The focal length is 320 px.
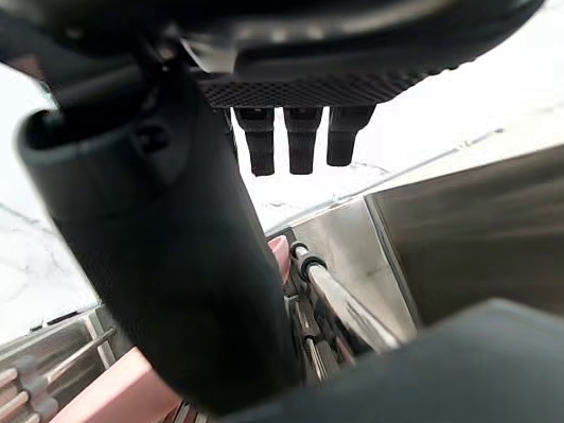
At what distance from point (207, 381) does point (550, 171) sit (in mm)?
182

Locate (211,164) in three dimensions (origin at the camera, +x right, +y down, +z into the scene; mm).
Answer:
(-13, -9, 60)

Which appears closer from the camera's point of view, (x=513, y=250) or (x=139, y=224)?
(x=139, y=224)

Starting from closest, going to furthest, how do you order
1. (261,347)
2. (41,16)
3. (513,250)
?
(41,16) → (261,347) → (513,250)

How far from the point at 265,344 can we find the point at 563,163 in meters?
0.172

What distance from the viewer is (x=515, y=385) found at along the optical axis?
0.040 metres

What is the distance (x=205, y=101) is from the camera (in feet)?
0.205

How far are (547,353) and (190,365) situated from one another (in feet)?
0.207

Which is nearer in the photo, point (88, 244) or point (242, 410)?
point (88, 244)

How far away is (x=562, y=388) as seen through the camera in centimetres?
3.8

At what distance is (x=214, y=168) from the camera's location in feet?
0.197

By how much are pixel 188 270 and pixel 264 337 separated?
0.99 inches

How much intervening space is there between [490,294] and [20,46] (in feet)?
0.956

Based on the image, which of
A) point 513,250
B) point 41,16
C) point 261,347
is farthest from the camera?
point 513,250

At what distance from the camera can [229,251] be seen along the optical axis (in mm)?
64

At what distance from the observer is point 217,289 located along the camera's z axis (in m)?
0.064

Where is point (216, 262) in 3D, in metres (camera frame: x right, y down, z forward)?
(-0.013, 0.010, 0.062)

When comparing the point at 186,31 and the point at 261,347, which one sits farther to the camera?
the point at 261,347

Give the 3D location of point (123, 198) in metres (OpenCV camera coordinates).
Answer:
(-0.026, -0.002, 0.052)

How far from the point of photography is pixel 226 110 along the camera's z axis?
8.9 centimetres

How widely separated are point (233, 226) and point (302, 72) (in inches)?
1.32

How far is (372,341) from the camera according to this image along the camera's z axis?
0.068 meters

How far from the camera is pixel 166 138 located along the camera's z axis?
0.177ft
